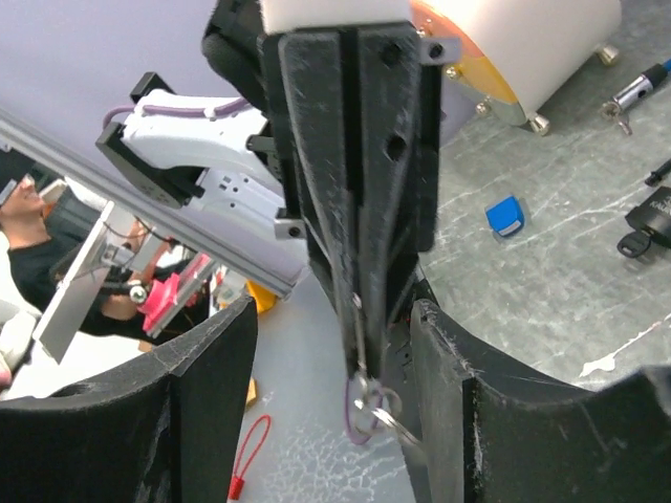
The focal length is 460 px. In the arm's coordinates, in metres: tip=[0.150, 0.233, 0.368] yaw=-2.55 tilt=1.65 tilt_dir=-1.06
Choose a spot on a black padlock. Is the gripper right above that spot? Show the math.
Black padlock: pixel (670, 215)
Spot straight below the gripper: (359, 321)
Error right in the picture ≈ 0.110 m
Error up in the picture ≈ 0.241 m
Picture right, in the arm's axes = (cos(yaw), sin(yaw)) = (cos(-2.55), sin(-2.55)) = (-0.830, -0.558)
Picture up, in the arm's axes = (-sin(yaw), cos(yaw)) = (0.558, -0.830)
Move = error right × picture right + error up × picture up = 0.110 × (-0.830, -0.558) + 0.241 × (0.558, -0.830) = (0.043, -0.261) m
Goal = tip + move = (0.150, 0.233) + (0.043, -0.261) = (0.193, -0.028) m
Length of the move = √(0.043² + (-0.261)²) = 0.265 m
Lined up (within 0.02 m)? 0.265 ≥ 0.02, so no
